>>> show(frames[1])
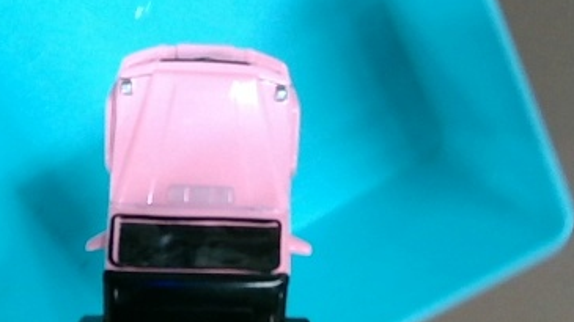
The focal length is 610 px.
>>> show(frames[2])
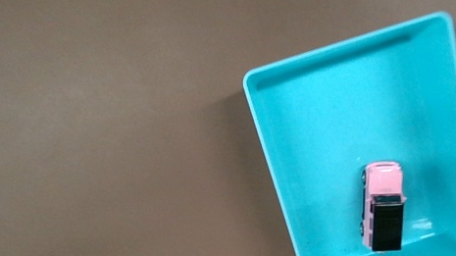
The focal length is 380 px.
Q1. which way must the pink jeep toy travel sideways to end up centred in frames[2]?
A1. left

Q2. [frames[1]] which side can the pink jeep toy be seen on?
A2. left

